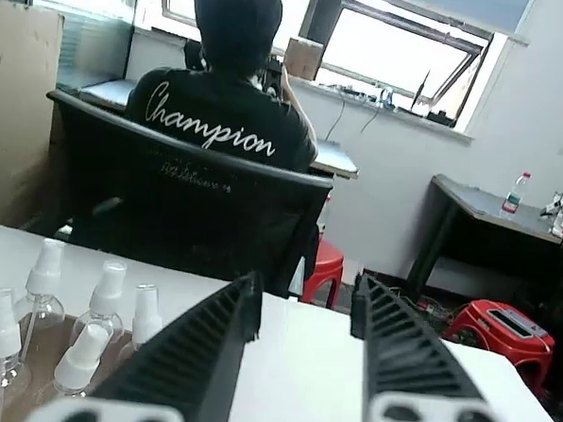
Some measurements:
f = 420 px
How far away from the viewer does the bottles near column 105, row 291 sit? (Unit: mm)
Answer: 337
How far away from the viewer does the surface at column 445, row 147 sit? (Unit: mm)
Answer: 2160
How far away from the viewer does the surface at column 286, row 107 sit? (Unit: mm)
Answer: 918
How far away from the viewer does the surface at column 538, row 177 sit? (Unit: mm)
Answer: 2201
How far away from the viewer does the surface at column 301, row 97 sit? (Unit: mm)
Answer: 2102
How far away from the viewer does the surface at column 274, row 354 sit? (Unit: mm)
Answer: 523
